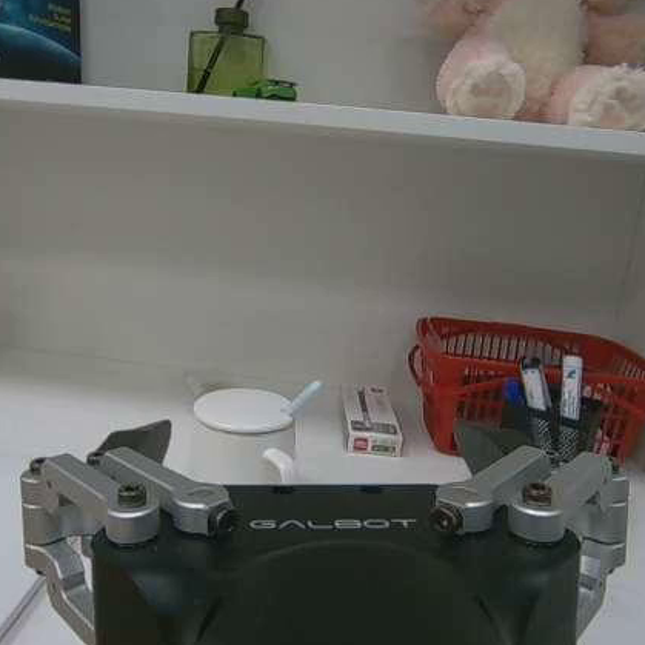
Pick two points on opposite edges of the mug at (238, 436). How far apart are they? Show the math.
Actual size ≈ 8.0 cm
Edges: (193, 436), (294, 436)
Size in pixels = 294 - 193 = 101 px
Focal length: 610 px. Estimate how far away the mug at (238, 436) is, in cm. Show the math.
Depth = focal length × actual size / size in pixels = 610 × 8.0 / 101 = 48.3 cm
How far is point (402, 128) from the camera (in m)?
0.52
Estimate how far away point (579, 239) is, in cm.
75.2
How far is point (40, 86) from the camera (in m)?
0.53
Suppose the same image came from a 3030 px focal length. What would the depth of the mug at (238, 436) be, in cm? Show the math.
Depth = focal length × actual size / size in pixels = 3030 × 8.0 / 101 = 240.0 cm
